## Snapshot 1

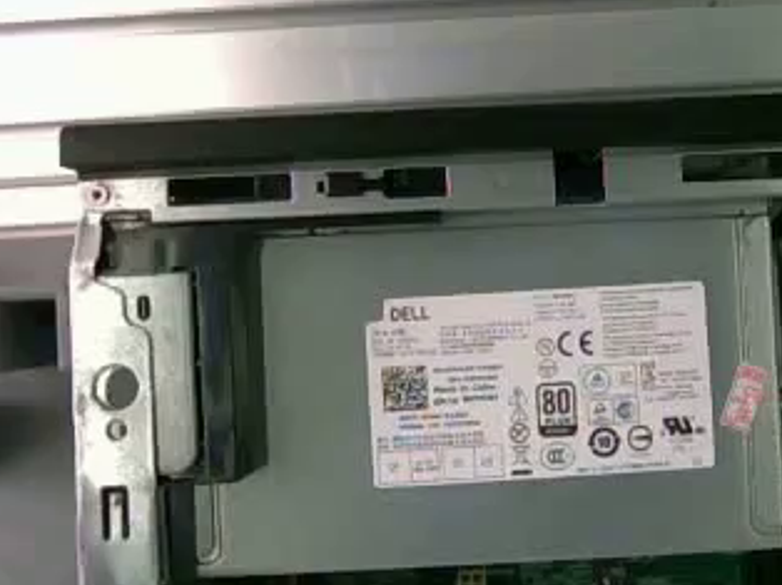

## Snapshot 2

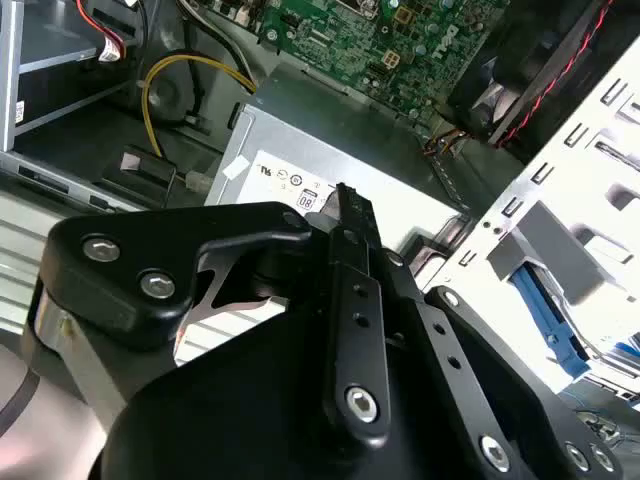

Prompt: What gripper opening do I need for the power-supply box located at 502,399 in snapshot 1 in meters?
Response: I'd put it at 0.106 m.

